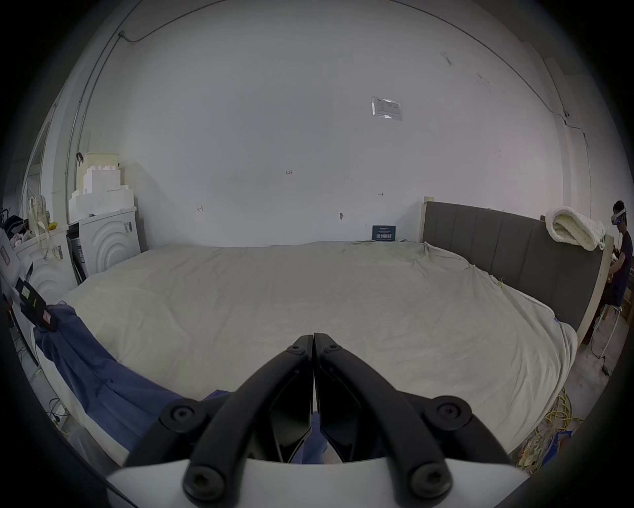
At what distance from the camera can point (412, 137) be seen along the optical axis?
3.498 ft

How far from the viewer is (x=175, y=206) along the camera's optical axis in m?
1.12

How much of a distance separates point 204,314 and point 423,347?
1.848 ft

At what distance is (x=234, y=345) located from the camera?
0.36 meters

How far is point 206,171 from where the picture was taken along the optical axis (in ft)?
3.51

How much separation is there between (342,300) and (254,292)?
28.4 cm

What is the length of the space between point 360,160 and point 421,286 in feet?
2.94

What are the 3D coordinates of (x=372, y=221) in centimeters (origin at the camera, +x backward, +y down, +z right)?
(-123.7, -22.9, 37.9)

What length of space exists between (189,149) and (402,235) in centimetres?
168.3

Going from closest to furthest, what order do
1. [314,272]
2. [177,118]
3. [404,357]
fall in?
[404,357]
[314,272]
[177,118]

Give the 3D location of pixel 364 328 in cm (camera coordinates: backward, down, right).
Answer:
(-42.3, 17.9, 11.5)

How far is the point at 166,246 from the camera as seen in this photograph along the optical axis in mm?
1119

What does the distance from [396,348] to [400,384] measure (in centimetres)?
9.6

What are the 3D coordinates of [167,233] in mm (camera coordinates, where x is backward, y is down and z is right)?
(-1174, -163, -1181)

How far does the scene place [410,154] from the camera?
1107 millimetres

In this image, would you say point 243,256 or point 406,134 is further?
point 406,134

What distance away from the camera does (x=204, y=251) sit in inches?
40.55

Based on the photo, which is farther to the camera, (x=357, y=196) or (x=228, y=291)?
(x=357, y=196)

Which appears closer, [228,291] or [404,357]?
[404,357]

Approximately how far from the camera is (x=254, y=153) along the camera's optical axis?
41.89 inches

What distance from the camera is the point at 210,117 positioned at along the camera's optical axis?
94.8 cm

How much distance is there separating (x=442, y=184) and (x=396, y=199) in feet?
1.44

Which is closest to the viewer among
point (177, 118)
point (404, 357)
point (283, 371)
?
point (283, 371)
